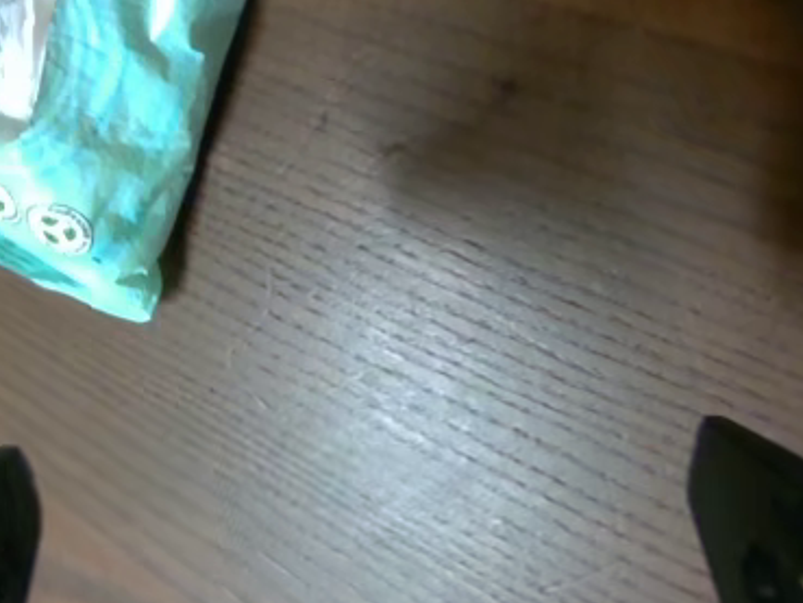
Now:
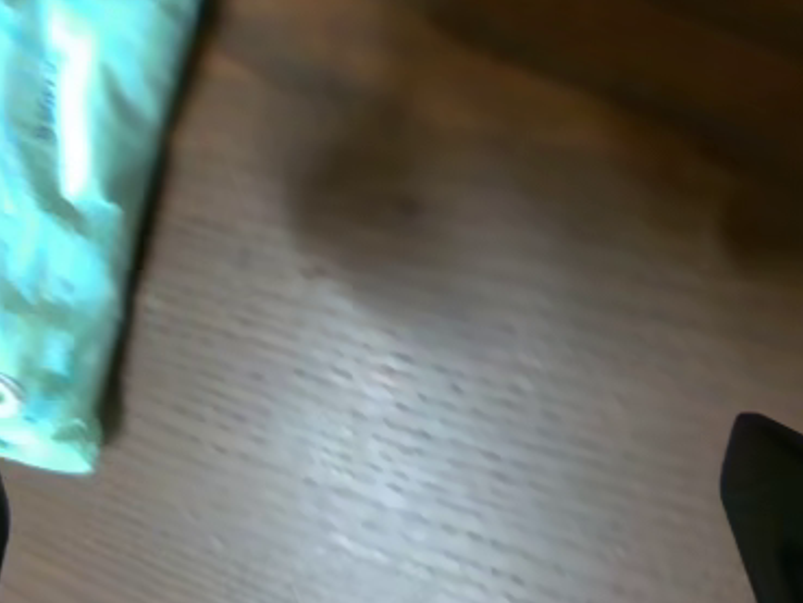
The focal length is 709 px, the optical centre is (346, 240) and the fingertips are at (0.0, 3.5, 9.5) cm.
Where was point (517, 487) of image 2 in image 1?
[571, 389]
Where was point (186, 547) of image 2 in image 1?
[231, 405]
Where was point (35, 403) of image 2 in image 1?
[104, 245]
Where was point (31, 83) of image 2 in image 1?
out of view
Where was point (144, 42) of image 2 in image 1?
out of view
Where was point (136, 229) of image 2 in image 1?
[215, 84]
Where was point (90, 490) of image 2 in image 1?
[145, 340]
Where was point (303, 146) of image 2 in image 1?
[398, 13]
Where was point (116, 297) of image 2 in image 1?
[190, 150]
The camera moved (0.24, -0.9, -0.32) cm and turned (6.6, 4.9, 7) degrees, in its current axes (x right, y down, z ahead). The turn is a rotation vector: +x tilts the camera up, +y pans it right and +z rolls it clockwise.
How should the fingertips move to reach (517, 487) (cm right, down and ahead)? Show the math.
Match in image 1: (571, 389)
Lens distortion: small
Without the rotation = (571, 389) rotated by (-6.6, -4.9, -7) degrees = (533, 446)
Disparity in y = 446 - 487 = -41 px
Pixels from centre = 446 - 240 = 206 px
Depth = (focal length * move down - pixels from centre * move ahead) / disparity = (709 * (-0.9) - 206 * (-0.32)) / (-41) = (-638.1 - (-65.92)) / (-41) = -572.18 / (-41) = 14.0 cm
Right of the camera = (x - centre x) * depth / focal length = (517 - 346) * 14.0 / 709 = 3.4 cm
Down from the camera = (y - centre y) * depth / focal length = (487 - 240) * 14.0 / 709 = 4.9 cm
Offset = (right, down, depth) - fingertips = (3.4, 4.9, 14.0) - (0.0, 3.5, 9.5) = (3.4, 1.4, 4.5) cm
Is that point where the fingertips would close? no
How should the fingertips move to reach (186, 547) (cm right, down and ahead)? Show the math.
Match in image 1: (231, 405)
Lens distortion: small
Without the rotation = (231, 405) rotated by (-6.6, -4.9, -7) degrees = (190, 515)
Disparity in y = 515 - 547 = -32 px
Pixels from centre = 515 - 240 = 275 px
Depth = (focal length * move down - pixels from centre * move ahead) / disparity = (709 * (-0.9) - 275 * (-0.32)) / (-32) = (-638.1 - (-88)) / (-32) = -550.1 / (-32) = 17.2 cm
Right of the camera = (x - centre x) * depth / focal length = (186 - 346) * 17.2 / 709 = -3.9 cm
Down from the camera = (y - centre y) * depth / focal length = (547 - 240) * 17.2 / 709 = 7.4 cm
Offset = (right, down, depth) - fingertips = (-3.9, 7.4, 17.2) - (0.0, 3.5, 9.5) = (-3.9, 3.9, 7.7) cm
Is that point where the fingertips would close? no
